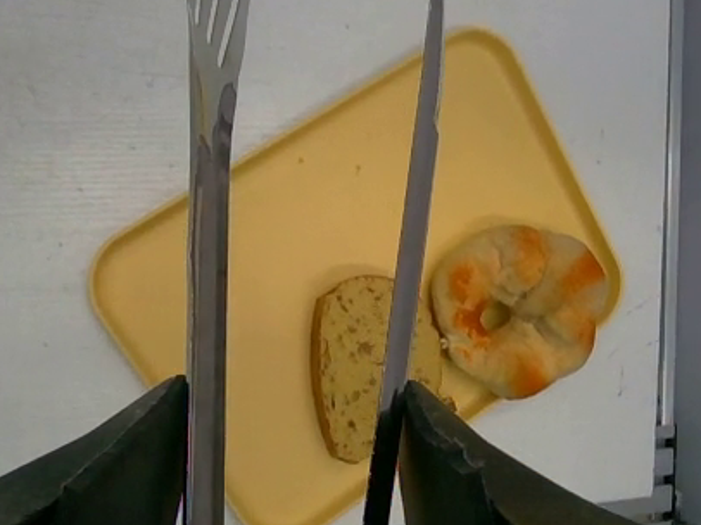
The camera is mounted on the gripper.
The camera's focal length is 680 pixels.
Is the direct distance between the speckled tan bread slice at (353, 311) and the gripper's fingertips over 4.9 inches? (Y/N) Y
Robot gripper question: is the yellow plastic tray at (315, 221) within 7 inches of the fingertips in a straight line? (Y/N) N
